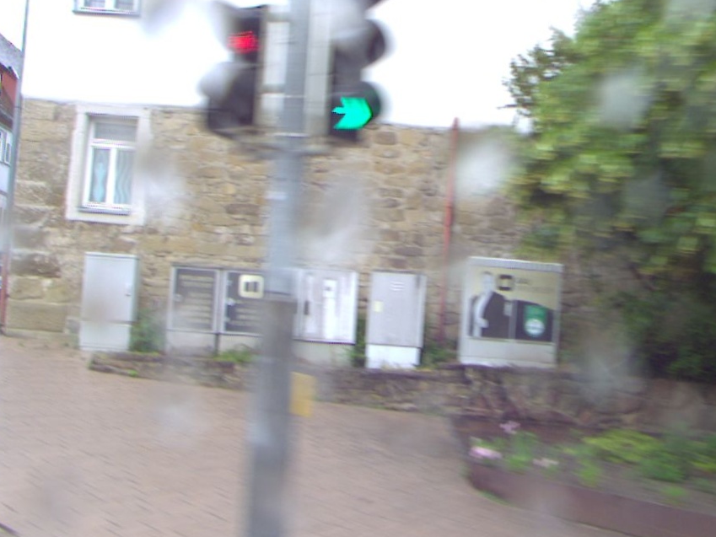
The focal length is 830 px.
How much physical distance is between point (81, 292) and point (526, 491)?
9.23 meters

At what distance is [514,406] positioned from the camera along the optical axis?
11.0 m

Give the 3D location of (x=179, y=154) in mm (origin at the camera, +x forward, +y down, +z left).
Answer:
(13597, -1728, 2847)

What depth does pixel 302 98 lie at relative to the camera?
398 cm

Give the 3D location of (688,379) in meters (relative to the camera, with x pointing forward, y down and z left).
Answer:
(11.04, 1.46, -4.49)

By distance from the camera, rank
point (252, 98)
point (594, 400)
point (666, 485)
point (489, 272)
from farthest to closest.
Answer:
1. point (489, 272)
2. point (594, 400)
3. point (666, 485)
4. point (252, 98)

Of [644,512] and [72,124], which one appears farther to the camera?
[72,124]

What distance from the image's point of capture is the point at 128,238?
13.5 metres

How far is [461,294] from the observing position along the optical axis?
13462 millimetres

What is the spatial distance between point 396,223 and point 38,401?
665 centimetres

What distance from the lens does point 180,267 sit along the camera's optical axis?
12.7m

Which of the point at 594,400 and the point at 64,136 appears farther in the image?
the point at 64,136

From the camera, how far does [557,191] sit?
6241mm

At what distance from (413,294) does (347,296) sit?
3.34 feet

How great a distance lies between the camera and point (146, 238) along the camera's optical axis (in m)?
13.4

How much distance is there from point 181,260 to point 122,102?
260cm

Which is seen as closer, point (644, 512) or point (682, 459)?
point (644, 512)

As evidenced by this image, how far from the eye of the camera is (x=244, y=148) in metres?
4.08

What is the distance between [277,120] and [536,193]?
3119mm

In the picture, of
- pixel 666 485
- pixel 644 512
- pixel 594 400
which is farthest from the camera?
pixel 594 400

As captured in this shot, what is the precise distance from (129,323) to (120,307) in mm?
266

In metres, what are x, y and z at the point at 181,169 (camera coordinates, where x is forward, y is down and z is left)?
(13.58, -1.51, 2.80)

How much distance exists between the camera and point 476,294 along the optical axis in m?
12.4
